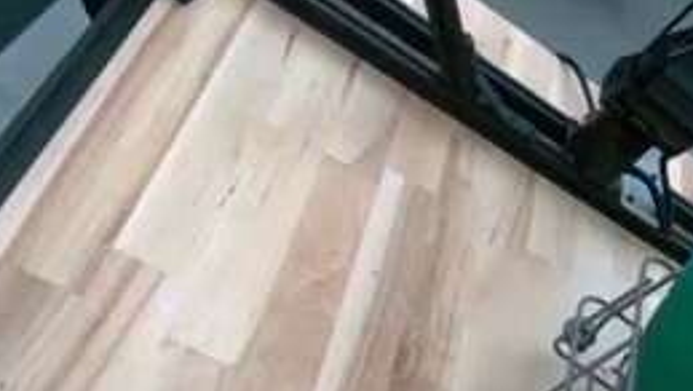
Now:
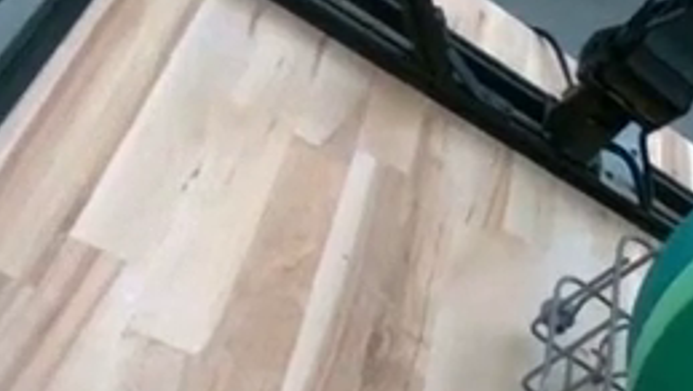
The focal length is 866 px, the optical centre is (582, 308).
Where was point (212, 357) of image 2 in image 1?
[246, 368]
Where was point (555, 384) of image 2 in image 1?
out of view
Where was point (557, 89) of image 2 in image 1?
[579, 114]
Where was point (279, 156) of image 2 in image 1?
[311, 174]
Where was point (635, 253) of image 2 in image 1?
[657, 274]
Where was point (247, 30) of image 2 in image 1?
[283, 53]
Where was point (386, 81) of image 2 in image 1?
[415, 104]
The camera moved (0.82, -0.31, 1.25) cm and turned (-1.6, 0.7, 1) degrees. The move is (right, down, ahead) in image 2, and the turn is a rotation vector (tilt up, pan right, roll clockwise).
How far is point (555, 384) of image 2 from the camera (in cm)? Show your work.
Same point in image 1: out of view, so can't triangulate
Depth ~ 63.7 cm
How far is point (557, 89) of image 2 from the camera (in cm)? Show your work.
Same point in image 1: (579, 114)
Lens distortion: small
Without the rotation = (579, 114) rotated by (1.6, -0.7, -1) degrees = (565, 89)
Disparity in x = 565 - 557 = 8 px, too small to triangulate
Depth ~ 82.5 cm
